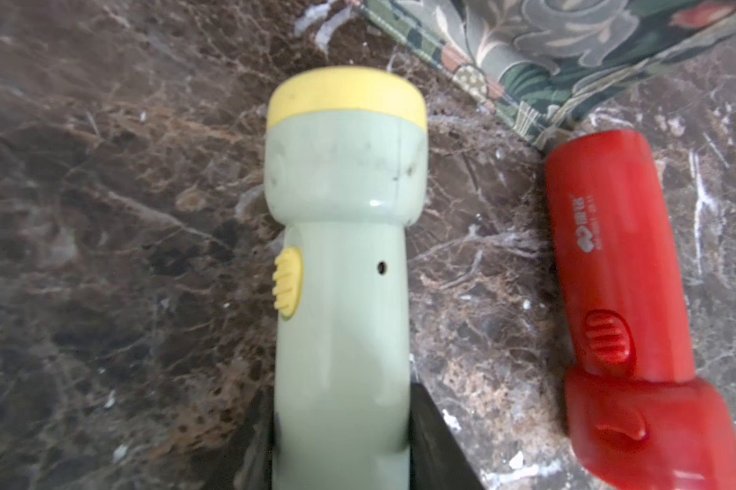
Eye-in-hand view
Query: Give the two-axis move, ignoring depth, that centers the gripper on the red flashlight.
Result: 104 mm to the right, then 16 mm down
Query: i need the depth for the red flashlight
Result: ~102 mm
